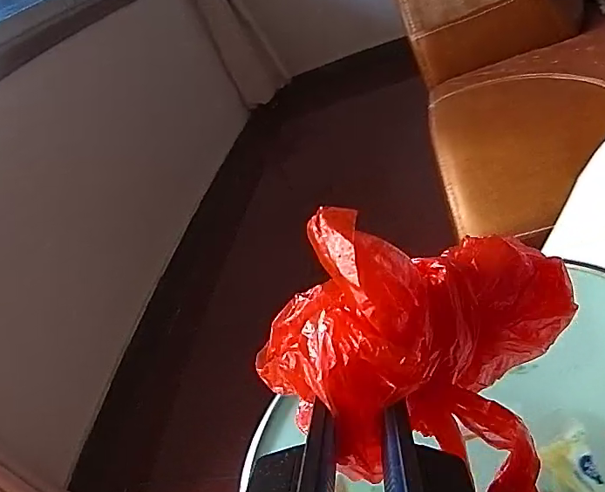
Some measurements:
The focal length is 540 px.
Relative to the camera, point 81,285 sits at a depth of 1.29 m.
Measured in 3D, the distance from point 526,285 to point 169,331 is 1.49 m.
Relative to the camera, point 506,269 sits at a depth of 0.13 m.
